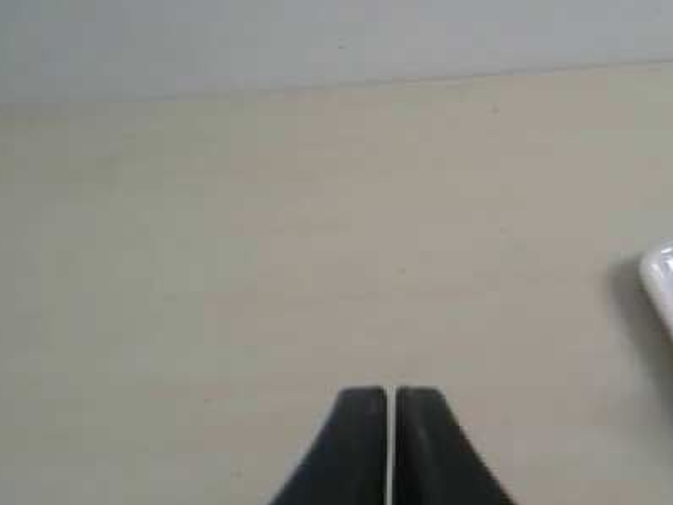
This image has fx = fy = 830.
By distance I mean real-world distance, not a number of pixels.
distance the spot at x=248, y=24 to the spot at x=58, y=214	209 mm.
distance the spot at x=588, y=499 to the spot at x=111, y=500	191 mm.
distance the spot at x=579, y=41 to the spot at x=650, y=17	55 mm.
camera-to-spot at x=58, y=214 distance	549 mm.
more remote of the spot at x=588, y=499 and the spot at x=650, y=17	The spot at x=650, y=17.
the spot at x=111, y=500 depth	349 mm.
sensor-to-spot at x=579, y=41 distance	641 mm.
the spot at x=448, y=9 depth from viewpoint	628 mm.
